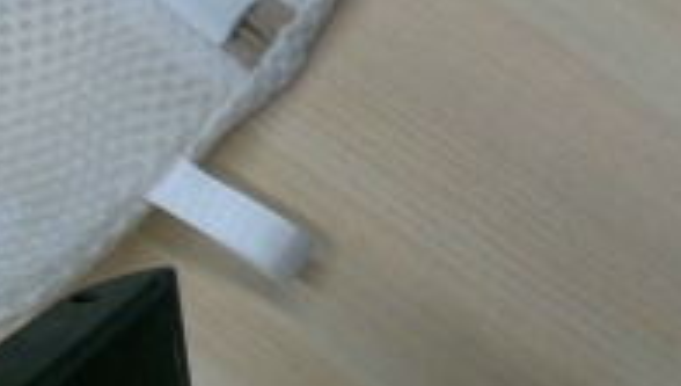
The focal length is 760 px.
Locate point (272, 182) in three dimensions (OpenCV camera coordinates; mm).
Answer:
(-13, -2, 162)

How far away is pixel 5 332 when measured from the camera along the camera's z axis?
16.4cm

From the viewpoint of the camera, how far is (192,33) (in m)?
0.17

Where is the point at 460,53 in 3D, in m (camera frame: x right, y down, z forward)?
(0.026, -0.030, 0.162)

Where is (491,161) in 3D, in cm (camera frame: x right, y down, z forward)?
(3.1, -0.7, 15.5)

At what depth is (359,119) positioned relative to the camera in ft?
0.53

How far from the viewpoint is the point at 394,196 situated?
157 millimetres

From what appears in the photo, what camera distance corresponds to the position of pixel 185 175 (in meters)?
0.17

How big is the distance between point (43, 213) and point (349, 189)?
0.06 metres

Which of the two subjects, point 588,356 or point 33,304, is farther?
point 33,304

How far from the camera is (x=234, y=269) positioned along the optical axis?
159 mm

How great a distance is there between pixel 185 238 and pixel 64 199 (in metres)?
0.03

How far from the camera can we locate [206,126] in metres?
0.17

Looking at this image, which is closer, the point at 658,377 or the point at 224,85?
the point at 658,377

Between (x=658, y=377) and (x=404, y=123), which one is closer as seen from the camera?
(x=658, y=377)

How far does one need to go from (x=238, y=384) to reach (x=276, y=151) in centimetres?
4.8

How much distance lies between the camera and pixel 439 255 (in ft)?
0.50

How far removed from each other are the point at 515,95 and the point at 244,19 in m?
0.06

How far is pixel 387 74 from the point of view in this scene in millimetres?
163

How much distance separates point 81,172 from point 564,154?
3.94 inches
